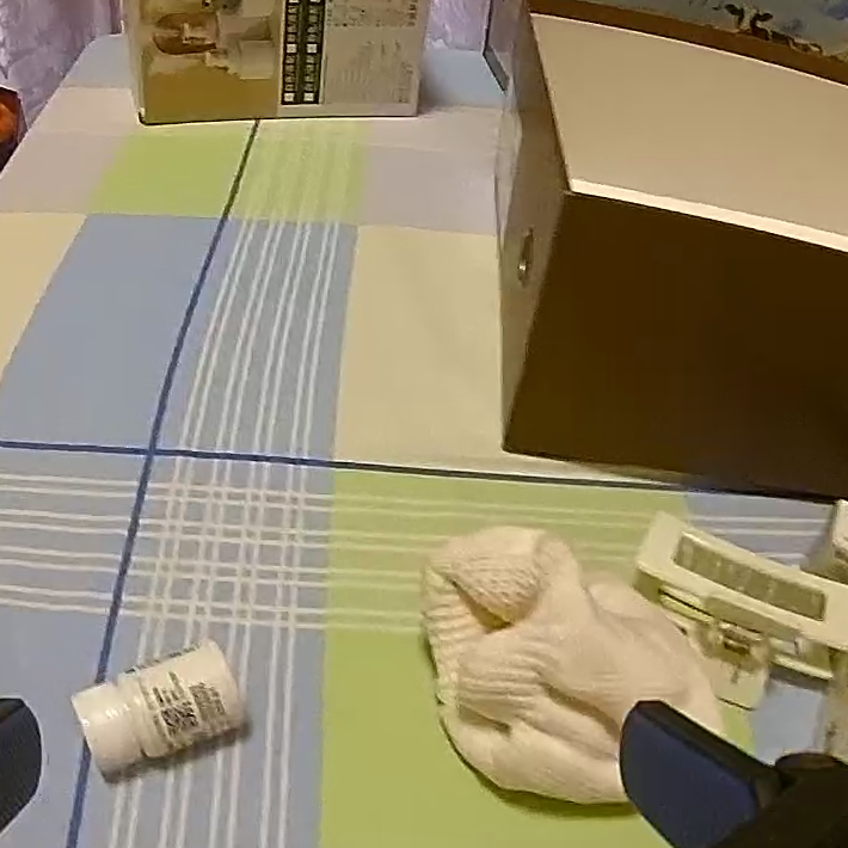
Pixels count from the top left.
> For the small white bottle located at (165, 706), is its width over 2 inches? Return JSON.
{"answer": false}
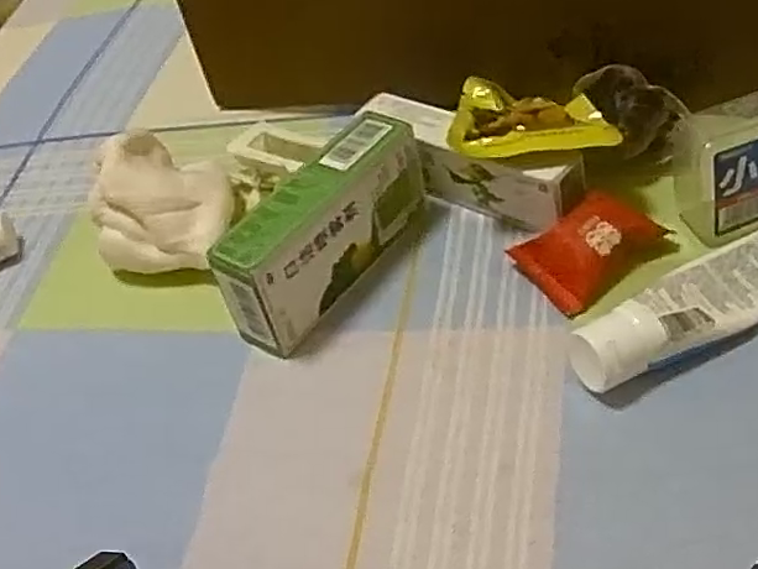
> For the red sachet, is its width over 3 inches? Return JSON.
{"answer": false}
